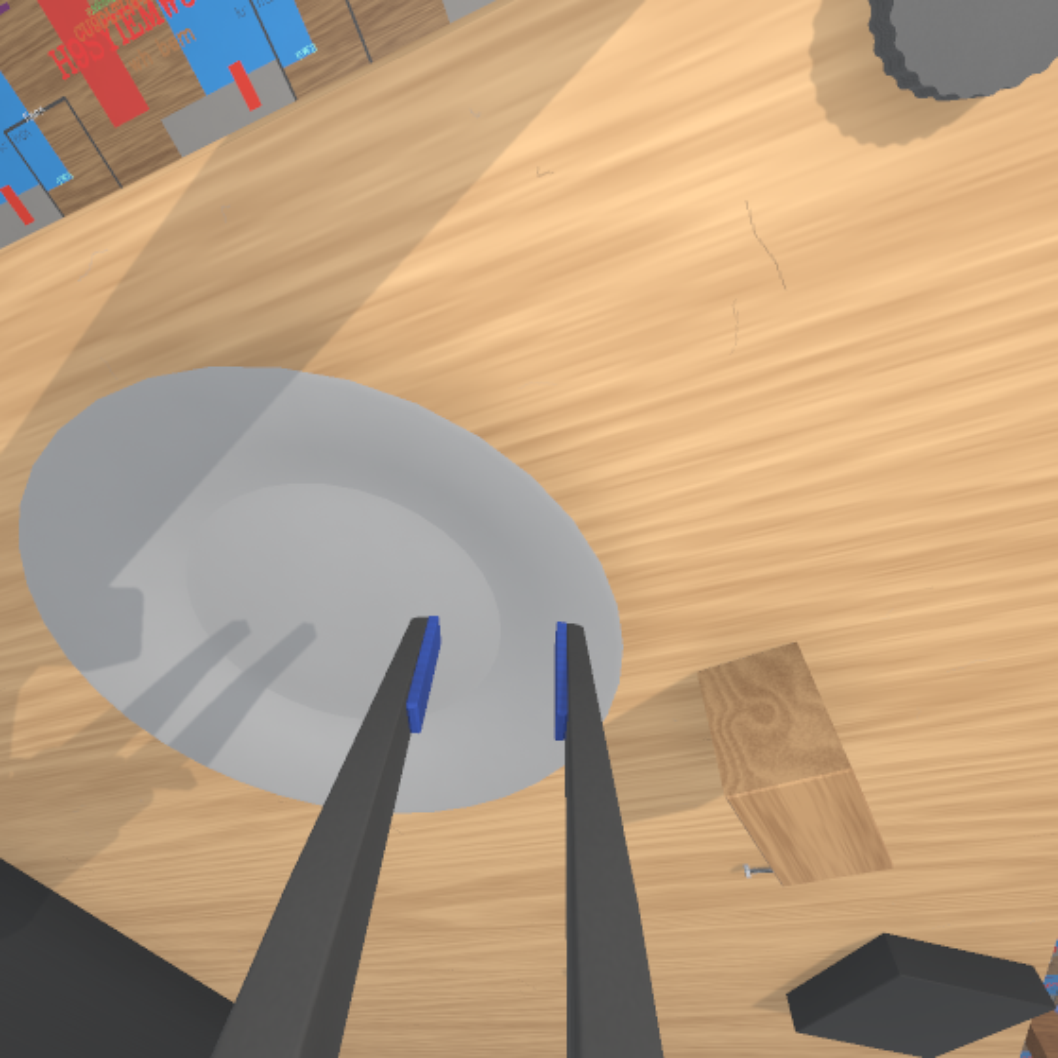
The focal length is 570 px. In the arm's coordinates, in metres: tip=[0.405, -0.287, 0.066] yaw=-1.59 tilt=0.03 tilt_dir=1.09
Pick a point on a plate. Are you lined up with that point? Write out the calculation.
Plate: pixel (308, 579)
Spot straight below the gripper: (532, 417)
Gap right in the picture ≈ -0.096 m
Gap up in the picture ≈ -0.078 m
Picture right, in the arm's axes = (cos(yaw), sin(yaw)) = (cos(-1.59), sin(-1.59)) = (-0.019, -1.000)
Picture up, in the arm's axes = (-sin(yaw), cos(yaw)) = (1.000, -0.019)
Move = gap right × picture right + gap up × picture up = -0.096 × (-0.019, -1.000) + (-0.078) × (1.000, -0.019) = (-0.076, 0.097) m
Target = tip + move = (0.405, -0.287) + (-0.076, 0.097) = (0.329, -0.190) m
Distance to move = √((-0.076)² + 0.097²) = 0.123 m
Lined up (within 0.02 m)? 0.123 ≥ 0.02, so no
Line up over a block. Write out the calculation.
Block: pixel (788, 769)
Spot straight below the gripper: (532, 417)
Gap right in the picture ≈ 0.101 m
Gap up in the picture ≈ -0.110 m
Picture right, in the arm's axes = (cos(yaw), sin(yaw)) = (cos(-1.59), sin(-1.59)) = (-0.019, -1.000)
Picture up, in the arm's axes = (-sin(yaw), cos(yaw)) = (1.000, -0.019)
Move = gap right × picture right + gap up × picture up = 0.101 × (-0.019, -1.000) + (-0.110) × (1.000, -0.019) = (-0.112, -0.099) m
Target = tip + move = (0.405, -0.287) + (-0.112, -0.099) = (0.293, -0.386) m
Distance to move = √((-0.112)² + (-0.099)²) = 0.149 m
Lined up to begin with (within 0.02 m)? 0.149 ≥ 0.02, so no
